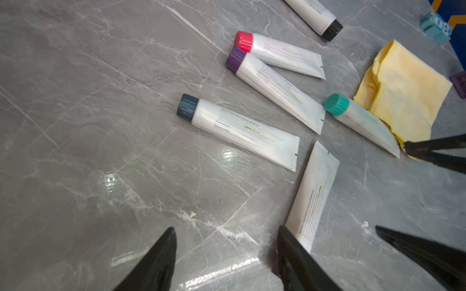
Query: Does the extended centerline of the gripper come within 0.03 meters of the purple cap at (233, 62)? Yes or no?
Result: No
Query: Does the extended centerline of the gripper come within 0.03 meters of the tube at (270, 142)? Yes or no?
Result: No
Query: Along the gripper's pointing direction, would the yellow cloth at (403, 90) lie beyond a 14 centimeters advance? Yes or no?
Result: Yes
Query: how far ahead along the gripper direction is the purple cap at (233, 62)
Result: Close to 174 millimeters.
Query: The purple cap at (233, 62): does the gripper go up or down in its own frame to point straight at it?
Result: It's up in the gripper's frame.
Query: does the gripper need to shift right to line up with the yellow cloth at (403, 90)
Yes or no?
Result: Yes
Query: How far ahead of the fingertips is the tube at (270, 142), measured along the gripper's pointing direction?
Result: It's 124 millimeters.
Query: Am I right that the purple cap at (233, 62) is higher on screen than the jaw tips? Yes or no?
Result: Yes.
